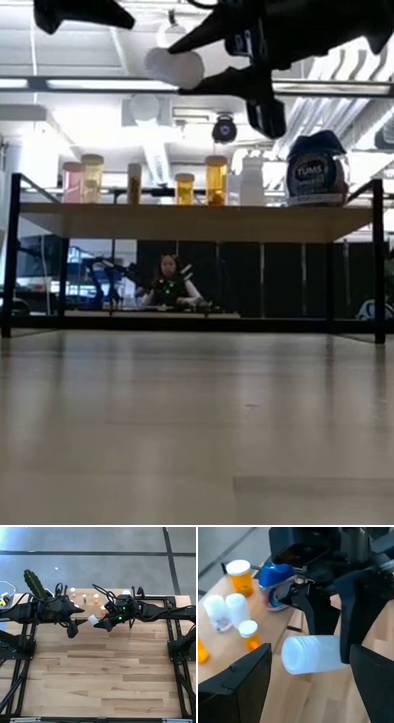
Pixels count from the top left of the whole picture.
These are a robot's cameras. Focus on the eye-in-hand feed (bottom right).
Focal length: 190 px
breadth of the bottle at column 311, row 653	0.03 m
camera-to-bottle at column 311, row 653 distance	0.17 m
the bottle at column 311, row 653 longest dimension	0.06 m
